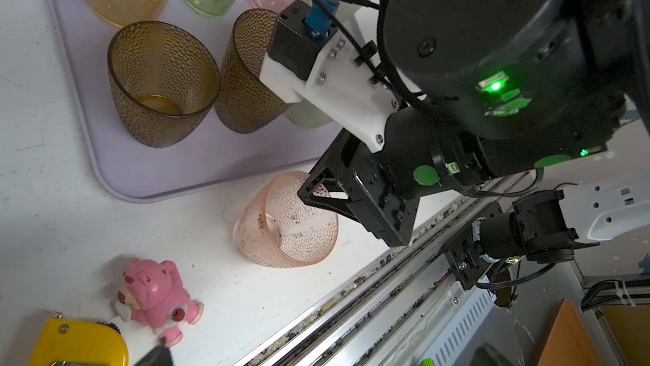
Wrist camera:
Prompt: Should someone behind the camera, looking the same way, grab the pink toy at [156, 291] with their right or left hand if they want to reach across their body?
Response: right

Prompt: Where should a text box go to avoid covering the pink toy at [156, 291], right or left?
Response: right

